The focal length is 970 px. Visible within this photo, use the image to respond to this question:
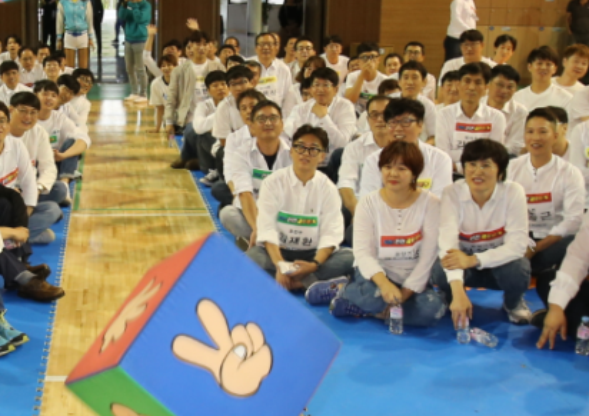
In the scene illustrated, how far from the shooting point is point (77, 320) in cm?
532

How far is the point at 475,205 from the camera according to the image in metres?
5.74

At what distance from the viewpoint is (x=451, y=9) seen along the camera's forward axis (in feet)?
52.2

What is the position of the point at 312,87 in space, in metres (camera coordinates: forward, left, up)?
(8.23, -0.13, 1.00)

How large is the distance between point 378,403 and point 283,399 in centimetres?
223

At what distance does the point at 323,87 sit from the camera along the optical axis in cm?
810

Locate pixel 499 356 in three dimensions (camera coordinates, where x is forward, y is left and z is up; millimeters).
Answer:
(5135, -1032, -762)

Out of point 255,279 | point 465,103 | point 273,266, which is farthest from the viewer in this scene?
point 465,103

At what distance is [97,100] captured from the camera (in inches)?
611

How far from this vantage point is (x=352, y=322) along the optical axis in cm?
559

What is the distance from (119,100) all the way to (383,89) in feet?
27.1

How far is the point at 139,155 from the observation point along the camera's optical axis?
10631 millimetres

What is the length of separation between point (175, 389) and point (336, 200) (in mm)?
4014

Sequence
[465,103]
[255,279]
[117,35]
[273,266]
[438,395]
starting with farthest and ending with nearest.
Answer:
[117,35], [465,103], [273,266], [438,395], [255,279]

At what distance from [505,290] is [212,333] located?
3832 millimetres

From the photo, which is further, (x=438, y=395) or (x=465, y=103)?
(x=465, y=103)

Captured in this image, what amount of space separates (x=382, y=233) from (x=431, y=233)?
26 cm

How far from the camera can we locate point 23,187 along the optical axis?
21.7ft

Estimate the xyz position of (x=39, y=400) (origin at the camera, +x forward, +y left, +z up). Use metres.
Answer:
(4.26, 1.15, -0.87)

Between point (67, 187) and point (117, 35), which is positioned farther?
point (117, 35)

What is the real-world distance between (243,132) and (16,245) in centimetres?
223

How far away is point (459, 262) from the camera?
17.8 feet

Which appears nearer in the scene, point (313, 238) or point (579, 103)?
point (313, 238)
